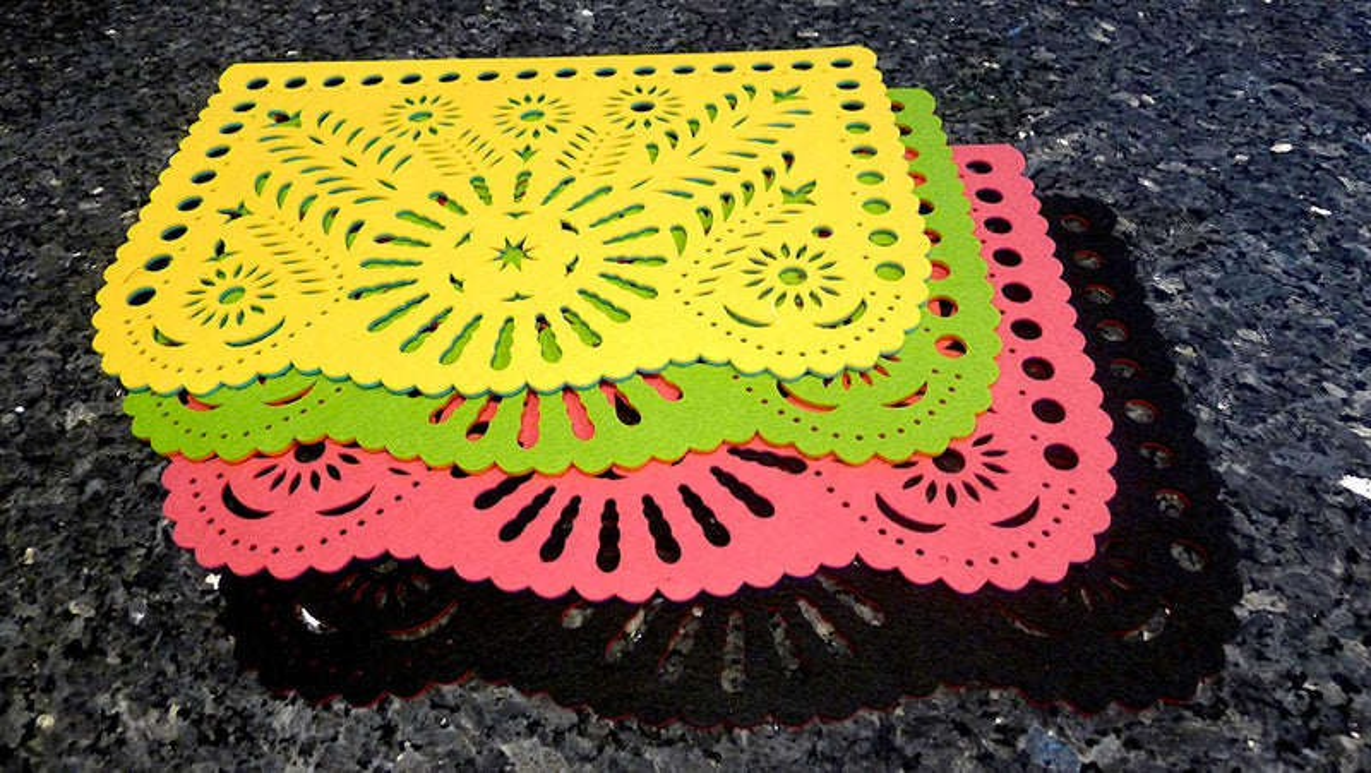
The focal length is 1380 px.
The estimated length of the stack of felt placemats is 549mm.
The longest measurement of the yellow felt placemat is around 434mm.
